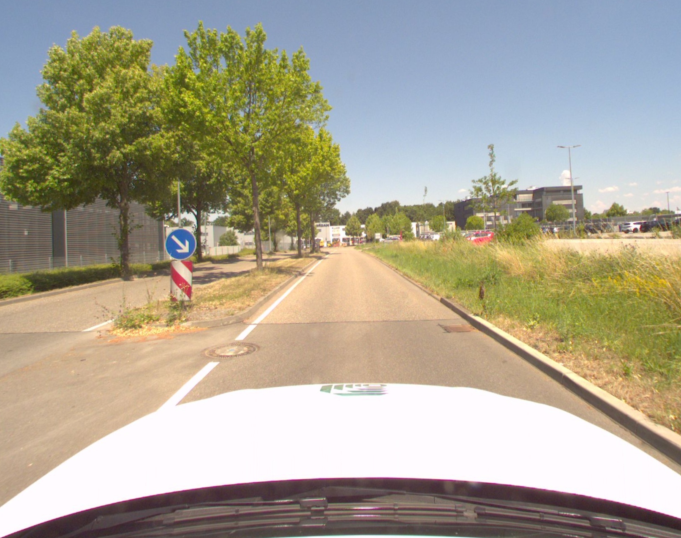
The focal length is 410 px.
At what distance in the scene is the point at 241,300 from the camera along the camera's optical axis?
8.99 metres

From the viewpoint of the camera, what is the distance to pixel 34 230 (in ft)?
91.7

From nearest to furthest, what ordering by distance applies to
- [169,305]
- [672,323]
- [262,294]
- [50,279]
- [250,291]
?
1. [672,323]
2. [169,305]
3. [262,294]
4. [250,291]
5. [50,279]

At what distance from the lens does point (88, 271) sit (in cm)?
2189

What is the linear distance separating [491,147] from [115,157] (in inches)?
548

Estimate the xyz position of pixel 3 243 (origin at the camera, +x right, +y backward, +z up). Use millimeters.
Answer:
(-20583, -25430, 1603)

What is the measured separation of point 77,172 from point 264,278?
7.70m

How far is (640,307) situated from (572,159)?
45423mm

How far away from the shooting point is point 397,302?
921 centimetres

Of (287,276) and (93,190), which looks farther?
(93,190)

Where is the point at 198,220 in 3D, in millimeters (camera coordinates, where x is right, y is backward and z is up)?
(-9232, -26818, 3183)

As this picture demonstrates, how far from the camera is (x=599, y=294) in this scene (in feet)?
22.5

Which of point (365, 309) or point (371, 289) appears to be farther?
point (371, 289)

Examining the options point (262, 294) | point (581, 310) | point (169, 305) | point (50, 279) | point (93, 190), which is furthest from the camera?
point (50, 279)

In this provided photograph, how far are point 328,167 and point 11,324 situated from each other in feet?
66.1

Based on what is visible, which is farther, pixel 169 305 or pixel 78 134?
pixel 78 134

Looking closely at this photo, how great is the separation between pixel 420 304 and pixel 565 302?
2.73m

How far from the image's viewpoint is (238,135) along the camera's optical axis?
42.8ft

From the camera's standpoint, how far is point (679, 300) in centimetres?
516

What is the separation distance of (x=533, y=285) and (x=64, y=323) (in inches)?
371

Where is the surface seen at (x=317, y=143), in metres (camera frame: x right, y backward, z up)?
(-1.41, -25.12, 7.79)

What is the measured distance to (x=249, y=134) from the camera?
1236 centimetres

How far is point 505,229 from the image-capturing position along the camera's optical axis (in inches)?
831
